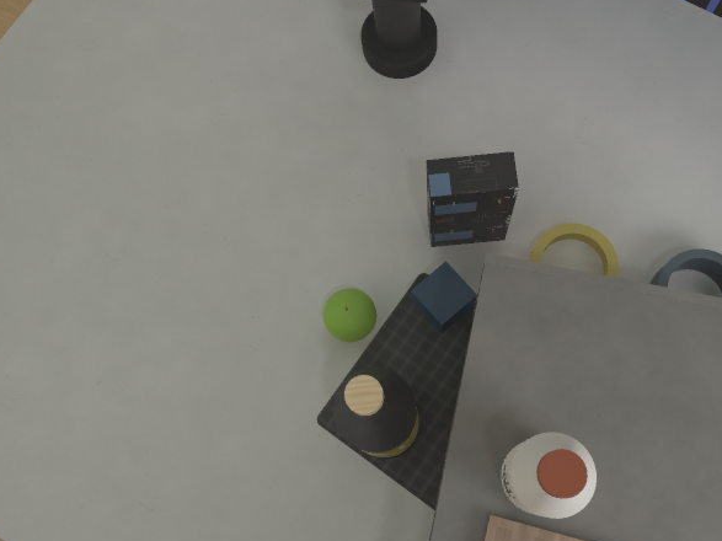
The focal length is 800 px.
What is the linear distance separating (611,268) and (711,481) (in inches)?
13.37

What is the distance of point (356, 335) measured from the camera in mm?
902

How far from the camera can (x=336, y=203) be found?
3.252ft

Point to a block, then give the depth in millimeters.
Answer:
(443, 296), 895 millimeters

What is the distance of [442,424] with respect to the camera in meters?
0.91

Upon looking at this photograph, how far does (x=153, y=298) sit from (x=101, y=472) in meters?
0.21

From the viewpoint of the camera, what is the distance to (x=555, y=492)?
50.0 centimetres

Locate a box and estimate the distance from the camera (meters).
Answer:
(470,198), 0.811 meters

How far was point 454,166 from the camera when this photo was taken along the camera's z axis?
2.646 ft

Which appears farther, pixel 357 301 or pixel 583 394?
pixel 357 301

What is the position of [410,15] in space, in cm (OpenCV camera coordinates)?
(5.7, -29.7, 93.1)

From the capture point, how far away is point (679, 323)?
652mm

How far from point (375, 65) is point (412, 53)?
1.96 inches

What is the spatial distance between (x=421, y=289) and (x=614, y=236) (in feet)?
0.81

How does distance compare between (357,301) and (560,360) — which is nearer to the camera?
(560,360)

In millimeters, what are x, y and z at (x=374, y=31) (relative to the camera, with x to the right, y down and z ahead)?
(17, -302, 1010)

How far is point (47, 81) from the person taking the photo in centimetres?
107.3

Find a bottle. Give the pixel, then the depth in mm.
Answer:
[549,476], 503 mm

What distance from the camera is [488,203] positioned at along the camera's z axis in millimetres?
830
